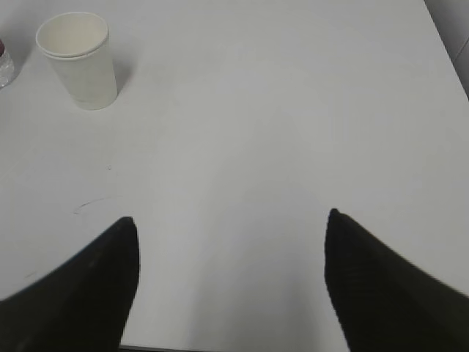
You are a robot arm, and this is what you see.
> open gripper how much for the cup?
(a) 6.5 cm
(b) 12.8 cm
a
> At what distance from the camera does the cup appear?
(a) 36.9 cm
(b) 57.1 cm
a
